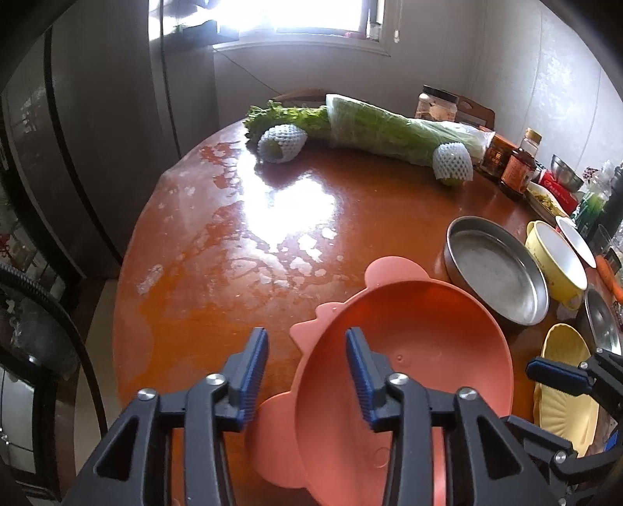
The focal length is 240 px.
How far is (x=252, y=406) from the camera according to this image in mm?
80

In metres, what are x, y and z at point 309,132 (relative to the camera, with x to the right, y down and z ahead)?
(0.000, -0.204, 0.307)

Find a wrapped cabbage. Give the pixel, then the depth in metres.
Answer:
[393, 129], 0.283 metres

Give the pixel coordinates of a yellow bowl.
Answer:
(557, 257)

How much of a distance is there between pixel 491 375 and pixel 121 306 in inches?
11.07

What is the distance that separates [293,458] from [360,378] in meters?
0.047

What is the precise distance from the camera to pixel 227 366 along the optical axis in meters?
0.088

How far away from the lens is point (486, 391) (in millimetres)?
110

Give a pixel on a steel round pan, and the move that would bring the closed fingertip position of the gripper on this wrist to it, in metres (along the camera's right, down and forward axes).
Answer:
(498, 273), offset (0.201, -0.034, 0.065)

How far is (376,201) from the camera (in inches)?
9.95

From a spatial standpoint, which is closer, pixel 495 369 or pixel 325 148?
pixel 495 369

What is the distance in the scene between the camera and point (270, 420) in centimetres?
9.1

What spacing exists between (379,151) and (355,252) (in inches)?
8.75

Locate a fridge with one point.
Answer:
[97,136]

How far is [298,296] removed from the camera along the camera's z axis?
170mm

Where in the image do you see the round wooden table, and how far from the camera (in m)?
(241, 234), 0.207 m

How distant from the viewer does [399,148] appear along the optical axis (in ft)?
1.019

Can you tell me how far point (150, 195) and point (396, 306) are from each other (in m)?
0.875

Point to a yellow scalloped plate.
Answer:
(565, 397)

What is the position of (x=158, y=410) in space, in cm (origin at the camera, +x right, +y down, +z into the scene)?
(-5.3, 4.8, 6.1)

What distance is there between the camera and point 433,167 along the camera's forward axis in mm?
294

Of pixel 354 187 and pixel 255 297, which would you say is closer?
pixel 255 297

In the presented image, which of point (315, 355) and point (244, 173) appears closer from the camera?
point (315, 355)
